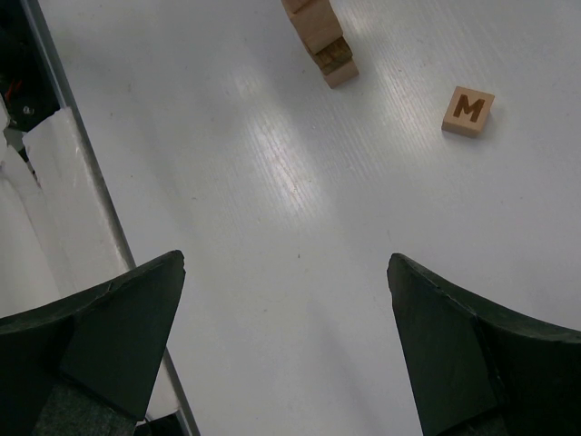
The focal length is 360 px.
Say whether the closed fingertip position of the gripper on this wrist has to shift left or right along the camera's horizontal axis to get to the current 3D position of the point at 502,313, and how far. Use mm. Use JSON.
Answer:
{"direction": "right", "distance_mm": 54}

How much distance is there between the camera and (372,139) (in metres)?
0.331

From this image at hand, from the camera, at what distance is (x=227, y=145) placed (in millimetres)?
382

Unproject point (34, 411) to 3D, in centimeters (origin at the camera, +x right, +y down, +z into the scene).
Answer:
(-5.2, 3.8, 6.9)

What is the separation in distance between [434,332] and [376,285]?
237 mm

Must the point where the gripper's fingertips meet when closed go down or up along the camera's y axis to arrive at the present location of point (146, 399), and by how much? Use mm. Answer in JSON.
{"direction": "down", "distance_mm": 41}

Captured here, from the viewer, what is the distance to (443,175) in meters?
0.310

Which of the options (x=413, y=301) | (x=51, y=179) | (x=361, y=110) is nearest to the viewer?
(x=413, y=301)

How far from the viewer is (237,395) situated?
1.243 feet

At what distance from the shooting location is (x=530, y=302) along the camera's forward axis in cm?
28.8

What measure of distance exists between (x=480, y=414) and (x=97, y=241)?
0.464 metres

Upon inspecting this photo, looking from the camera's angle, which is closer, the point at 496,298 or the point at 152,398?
the point at 496,298

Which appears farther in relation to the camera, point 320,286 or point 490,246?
point 320,286

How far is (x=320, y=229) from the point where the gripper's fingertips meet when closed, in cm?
20.0

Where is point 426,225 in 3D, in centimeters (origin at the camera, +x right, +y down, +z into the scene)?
(11.3, 0.9, 31.5)

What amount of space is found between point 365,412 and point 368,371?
0.039 m

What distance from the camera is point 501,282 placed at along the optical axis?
0.969 ft

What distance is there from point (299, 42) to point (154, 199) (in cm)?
23.6

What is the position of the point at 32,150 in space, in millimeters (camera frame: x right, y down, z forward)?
(-360, -89, 477)

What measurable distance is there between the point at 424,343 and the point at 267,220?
0.893 feet

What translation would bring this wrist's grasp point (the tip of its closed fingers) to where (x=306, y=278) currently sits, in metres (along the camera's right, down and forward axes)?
(0.013, 0.043, 0.203)

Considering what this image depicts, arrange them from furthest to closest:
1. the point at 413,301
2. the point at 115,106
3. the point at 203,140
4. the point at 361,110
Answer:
the point at 115,106
the point at 203,140
the point at 361,110
the point at 413,301

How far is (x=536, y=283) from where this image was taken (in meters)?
0.287

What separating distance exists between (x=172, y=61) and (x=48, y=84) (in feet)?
0.626

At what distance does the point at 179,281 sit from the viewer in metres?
0.146

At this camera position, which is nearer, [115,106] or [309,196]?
[309,196]

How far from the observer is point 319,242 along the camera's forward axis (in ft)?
1.142
